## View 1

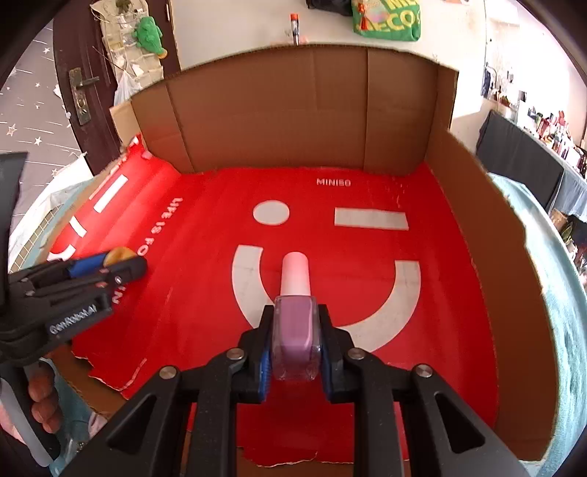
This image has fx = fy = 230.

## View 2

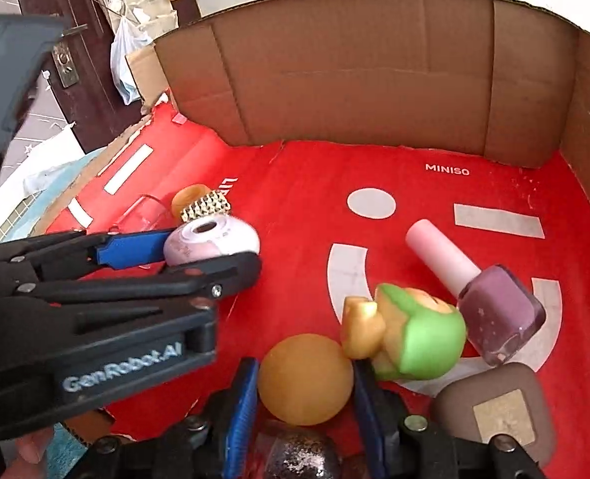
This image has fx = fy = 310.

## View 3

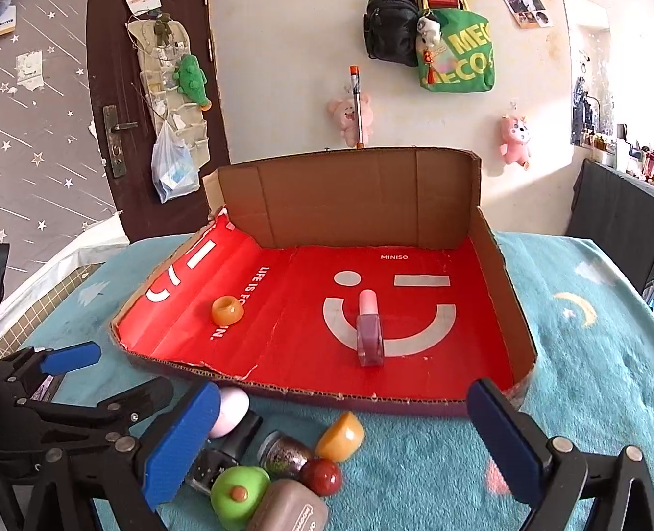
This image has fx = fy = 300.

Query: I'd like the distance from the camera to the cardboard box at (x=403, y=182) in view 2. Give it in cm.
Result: About 20.9 centimetres
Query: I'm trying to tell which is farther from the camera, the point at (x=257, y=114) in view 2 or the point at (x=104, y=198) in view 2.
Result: The point at (x=257, y=114) in view 2
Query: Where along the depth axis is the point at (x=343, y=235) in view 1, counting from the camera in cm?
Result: About 17.8 centimetres
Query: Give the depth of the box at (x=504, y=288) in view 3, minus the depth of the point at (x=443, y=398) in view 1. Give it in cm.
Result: 16.2 centimetres
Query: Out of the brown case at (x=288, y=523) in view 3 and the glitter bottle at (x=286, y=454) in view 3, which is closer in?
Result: The brown case
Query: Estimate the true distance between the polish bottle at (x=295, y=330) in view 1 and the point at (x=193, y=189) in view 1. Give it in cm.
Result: About 21.8 centimetres
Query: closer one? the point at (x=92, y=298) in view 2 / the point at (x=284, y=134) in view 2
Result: The point at (x=92, y=298) in view 2
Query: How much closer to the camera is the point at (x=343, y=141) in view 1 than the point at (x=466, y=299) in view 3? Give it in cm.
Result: 8.5 centimetres
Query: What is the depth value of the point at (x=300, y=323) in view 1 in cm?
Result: About 9.2 centimetres
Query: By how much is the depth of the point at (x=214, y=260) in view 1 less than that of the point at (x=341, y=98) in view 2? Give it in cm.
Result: 6.2 centimetres
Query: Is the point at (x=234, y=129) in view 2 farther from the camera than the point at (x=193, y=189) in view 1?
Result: Yes
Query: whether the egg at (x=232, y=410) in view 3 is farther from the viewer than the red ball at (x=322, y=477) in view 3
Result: Yes
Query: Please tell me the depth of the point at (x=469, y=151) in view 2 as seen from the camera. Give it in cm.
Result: About 21.5 centimetres
